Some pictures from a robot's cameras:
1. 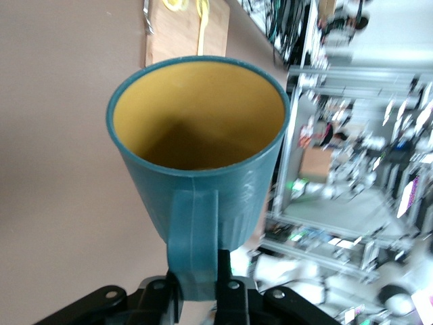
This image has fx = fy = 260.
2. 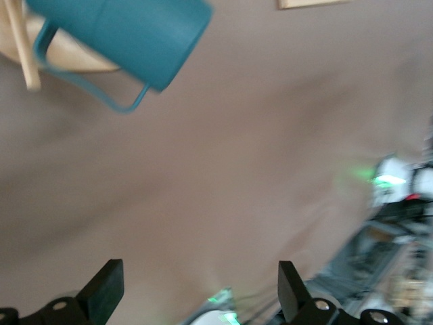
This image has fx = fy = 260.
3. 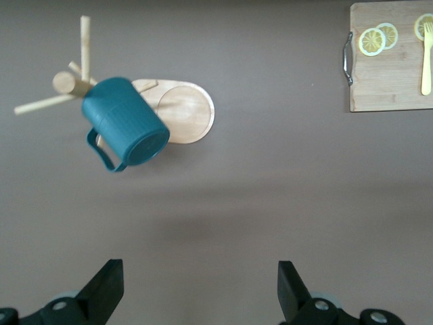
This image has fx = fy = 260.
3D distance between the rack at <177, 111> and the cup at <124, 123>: 27.0 centimetres
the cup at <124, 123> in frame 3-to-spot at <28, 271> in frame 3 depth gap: 29.6 centimetres
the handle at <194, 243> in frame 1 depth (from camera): 9.8 centimetres
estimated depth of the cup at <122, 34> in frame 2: 17.1 centimetres
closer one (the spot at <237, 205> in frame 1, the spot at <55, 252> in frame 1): the spot at <237, 205> in frame 1
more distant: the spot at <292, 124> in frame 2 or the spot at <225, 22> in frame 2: the spot at <292, 124> in frame 2
